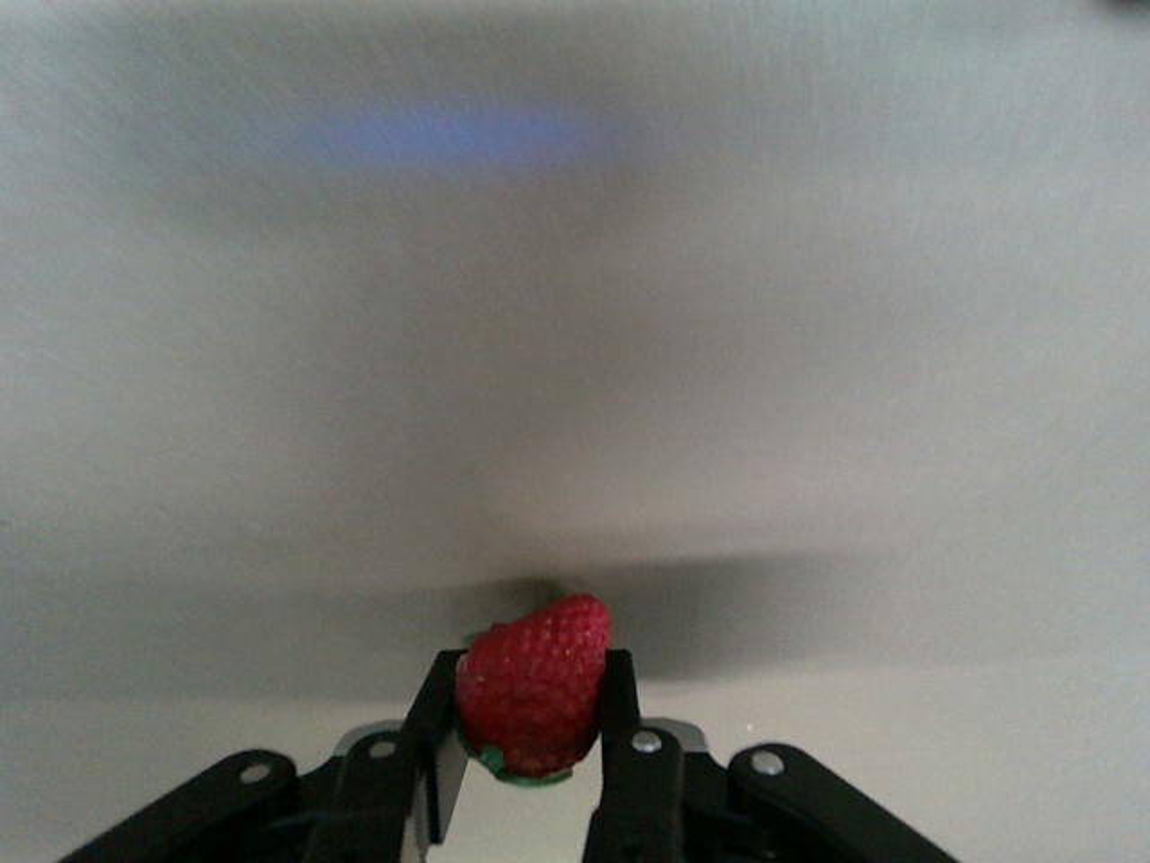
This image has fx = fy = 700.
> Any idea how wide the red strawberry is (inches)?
1.1in
